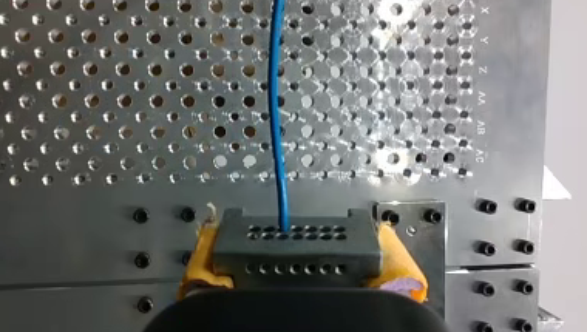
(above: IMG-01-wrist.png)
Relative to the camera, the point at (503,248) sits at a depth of 34 cm.
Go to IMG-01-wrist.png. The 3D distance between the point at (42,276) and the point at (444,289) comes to 27 cm.
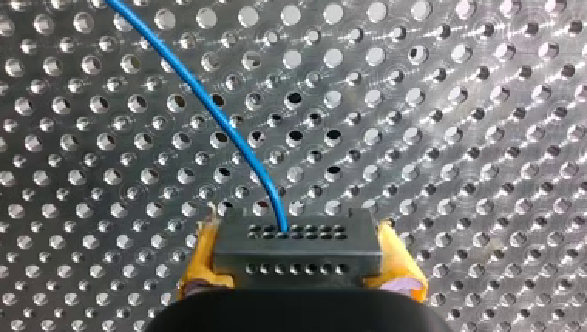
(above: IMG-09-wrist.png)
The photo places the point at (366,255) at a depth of 11 cm.
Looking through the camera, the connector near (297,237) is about 12 cm away.
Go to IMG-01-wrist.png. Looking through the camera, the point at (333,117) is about 32 cm away.
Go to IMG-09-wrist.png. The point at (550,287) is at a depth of 27 cm.
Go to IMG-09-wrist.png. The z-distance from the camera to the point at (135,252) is 27 cm.
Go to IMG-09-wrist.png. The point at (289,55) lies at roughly 23 cm from the camera.
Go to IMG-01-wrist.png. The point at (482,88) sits 33 cm from the camera.
